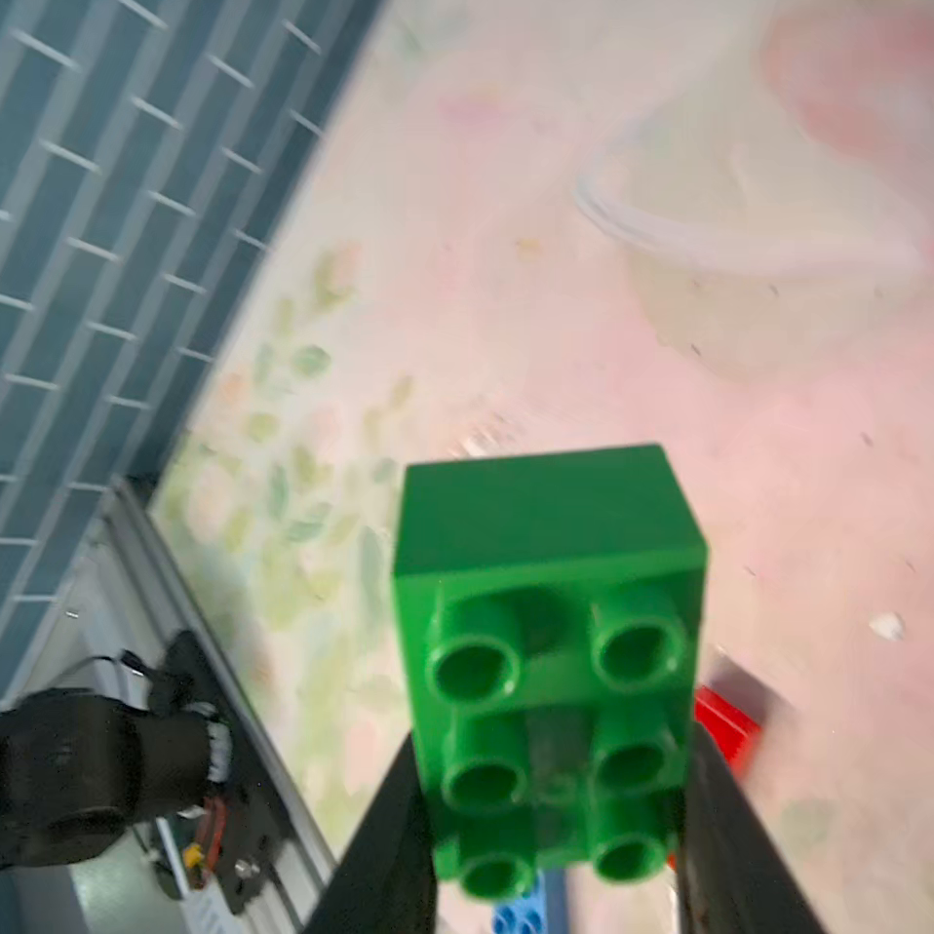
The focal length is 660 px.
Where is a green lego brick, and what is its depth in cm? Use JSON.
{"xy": [546, 551], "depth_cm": 6.9}
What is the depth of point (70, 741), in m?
0.383
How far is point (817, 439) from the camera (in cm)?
31.4
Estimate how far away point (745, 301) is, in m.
0.352
